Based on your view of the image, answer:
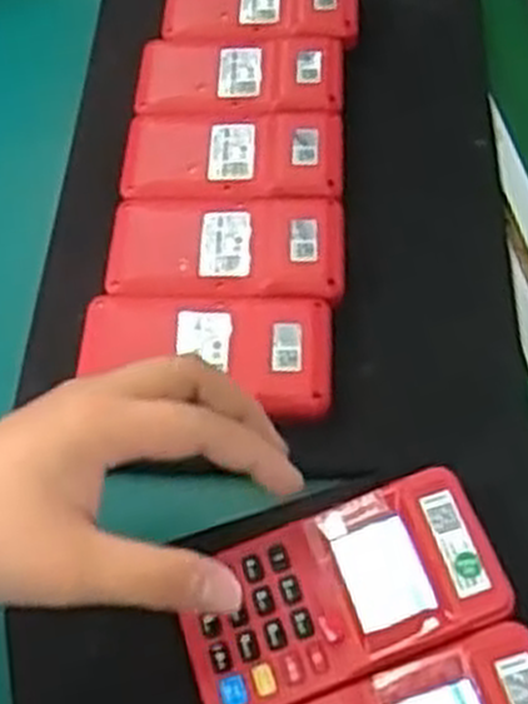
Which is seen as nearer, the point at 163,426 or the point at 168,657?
the point at 163,426

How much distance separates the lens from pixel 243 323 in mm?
492

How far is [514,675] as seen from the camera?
0.377m

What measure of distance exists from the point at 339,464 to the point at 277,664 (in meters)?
0.106

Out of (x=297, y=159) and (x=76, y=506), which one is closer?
(x=76, y=506)

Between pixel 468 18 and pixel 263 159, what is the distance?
0.172m

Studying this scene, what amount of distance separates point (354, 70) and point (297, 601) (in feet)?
1.031

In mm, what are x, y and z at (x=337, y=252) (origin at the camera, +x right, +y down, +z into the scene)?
(37, -51, 506)

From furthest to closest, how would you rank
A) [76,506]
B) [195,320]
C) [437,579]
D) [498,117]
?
[498,117] → [195,320] → [437,579] → [76,506]

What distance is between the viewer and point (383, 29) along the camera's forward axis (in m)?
0.591

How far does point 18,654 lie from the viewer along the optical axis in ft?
1.369

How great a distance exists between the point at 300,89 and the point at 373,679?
1.035ft

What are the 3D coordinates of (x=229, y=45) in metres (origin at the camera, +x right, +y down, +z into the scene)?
(-0.021, -0.189, 0.592)

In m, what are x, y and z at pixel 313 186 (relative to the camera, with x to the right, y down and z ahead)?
(0.027, -0.089, 0.523)

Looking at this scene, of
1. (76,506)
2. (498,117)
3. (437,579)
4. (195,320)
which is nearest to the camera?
(76,506)

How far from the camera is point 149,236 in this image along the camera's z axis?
1.719 feet

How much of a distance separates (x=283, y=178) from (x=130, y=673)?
255mm

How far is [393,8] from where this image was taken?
1.976 feet

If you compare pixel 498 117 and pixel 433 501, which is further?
pixel 498 117

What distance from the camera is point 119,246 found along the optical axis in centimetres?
52.3

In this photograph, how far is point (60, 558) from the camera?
0.348 m

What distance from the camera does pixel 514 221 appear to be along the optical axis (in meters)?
0.546

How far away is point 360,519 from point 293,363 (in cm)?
9.1
